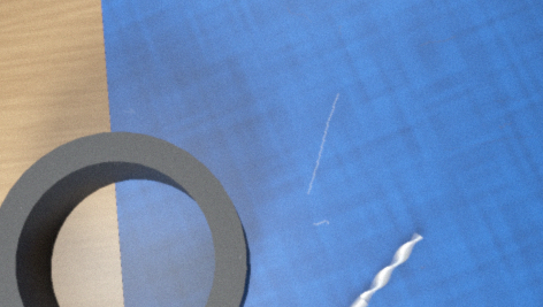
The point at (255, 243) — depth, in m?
0.332m.
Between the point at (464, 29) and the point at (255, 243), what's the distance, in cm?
13.0cm.
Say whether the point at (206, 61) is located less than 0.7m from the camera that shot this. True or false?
True.
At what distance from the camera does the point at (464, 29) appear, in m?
0.348m.
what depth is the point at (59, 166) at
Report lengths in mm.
289mm.
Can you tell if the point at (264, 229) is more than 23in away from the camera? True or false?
False.
